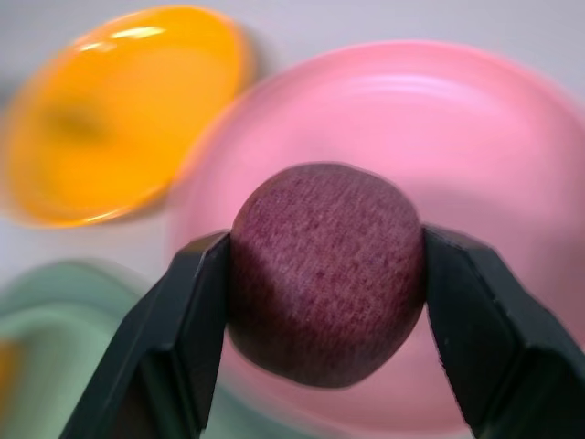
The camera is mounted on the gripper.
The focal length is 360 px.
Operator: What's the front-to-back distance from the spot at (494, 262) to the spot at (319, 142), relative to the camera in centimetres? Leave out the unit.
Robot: 13.4
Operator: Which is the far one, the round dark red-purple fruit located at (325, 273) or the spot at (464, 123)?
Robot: spot at (464, 123)
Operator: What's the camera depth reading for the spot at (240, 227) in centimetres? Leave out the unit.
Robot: 9.5
